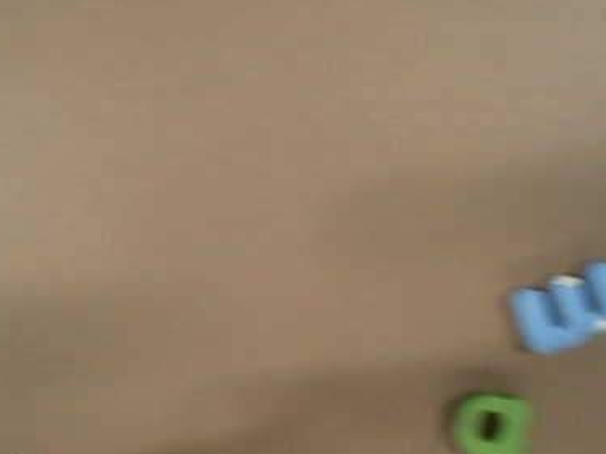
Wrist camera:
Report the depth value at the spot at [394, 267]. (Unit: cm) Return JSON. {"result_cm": 22.9}
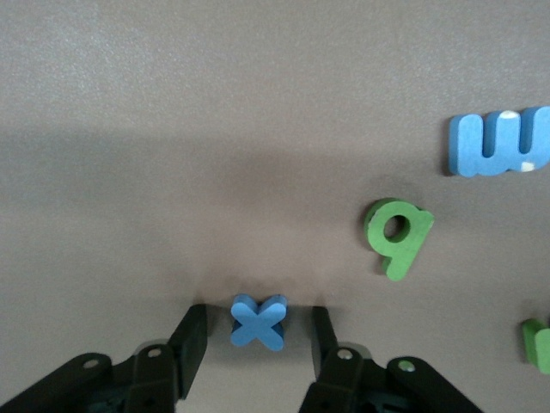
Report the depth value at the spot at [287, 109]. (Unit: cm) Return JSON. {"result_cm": 13.0}
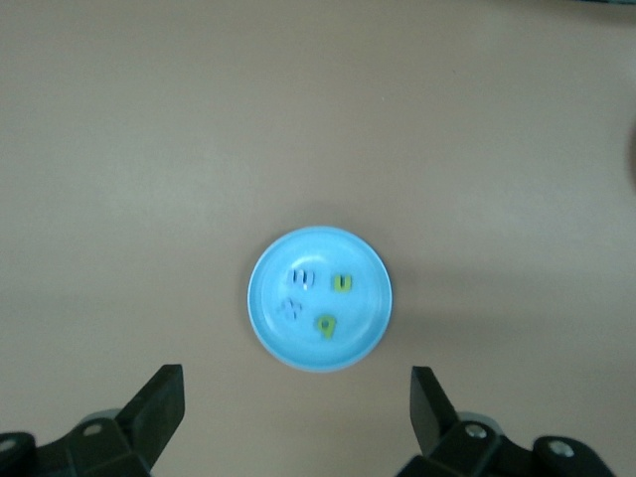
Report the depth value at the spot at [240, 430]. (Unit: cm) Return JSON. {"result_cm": 56.1}
